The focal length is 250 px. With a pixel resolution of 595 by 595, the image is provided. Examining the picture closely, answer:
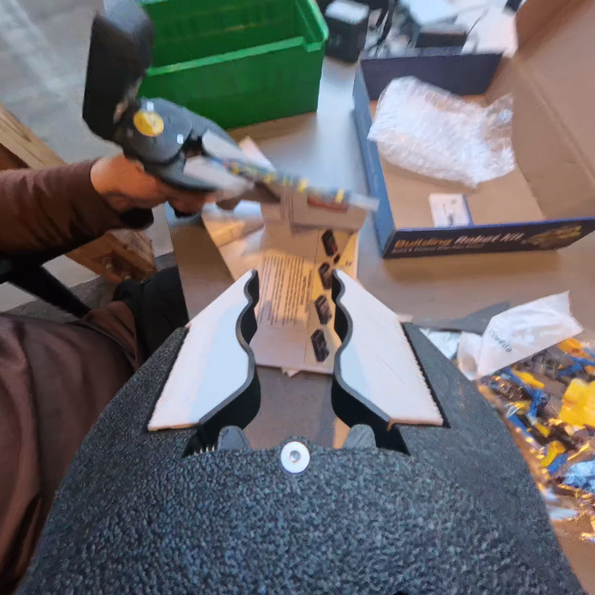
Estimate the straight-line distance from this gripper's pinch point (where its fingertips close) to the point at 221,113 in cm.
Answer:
39.6

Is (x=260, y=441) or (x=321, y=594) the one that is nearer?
(x=321, y=594)

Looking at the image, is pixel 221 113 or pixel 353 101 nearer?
pixel 221 113

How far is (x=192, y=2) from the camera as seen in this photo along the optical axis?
16.39 inches

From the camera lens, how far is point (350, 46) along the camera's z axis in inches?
18.10

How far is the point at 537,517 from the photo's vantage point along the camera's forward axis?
0.047 metres

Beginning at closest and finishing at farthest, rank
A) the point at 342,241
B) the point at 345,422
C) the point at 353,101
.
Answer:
the point at 345,422 → the point at 342,241 → the point at 353,101

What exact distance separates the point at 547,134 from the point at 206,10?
0.568m

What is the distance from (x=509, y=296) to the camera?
295 millimetres

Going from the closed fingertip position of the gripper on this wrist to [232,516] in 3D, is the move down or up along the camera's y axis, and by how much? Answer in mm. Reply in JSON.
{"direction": "down", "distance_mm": 52}

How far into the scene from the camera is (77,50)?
6.328ft

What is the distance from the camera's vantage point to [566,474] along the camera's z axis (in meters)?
0.179

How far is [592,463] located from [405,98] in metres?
0.412

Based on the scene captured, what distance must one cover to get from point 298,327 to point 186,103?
1.234 ft

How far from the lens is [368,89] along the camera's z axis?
1.356ft

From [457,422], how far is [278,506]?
4.7cm

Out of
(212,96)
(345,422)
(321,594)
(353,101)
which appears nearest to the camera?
(321,594)

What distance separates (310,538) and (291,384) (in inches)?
9.43

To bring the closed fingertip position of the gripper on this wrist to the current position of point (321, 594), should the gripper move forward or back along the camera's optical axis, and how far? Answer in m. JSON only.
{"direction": "back", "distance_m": 0.116}

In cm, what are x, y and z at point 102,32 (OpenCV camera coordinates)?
(-12.7, -17.2, 16.2)

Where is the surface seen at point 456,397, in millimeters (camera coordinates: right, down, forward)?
(43, 27, 68)

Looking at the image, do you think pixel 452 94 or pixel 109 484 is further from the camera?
pixel 452 94

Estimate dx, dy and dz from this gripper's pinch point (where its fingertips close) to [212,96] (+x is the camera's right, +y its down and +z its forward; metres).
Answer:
(-0.127, -0.288, 0.223)

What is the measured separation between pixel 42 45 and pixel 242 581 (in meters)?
3.503

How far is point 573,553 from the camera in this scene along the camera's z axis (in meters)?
0.210

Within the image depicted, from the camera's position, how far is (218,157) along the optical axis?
262 mm

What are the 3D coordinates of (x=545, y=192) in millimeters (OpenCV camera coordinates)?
(325, -137, 327)
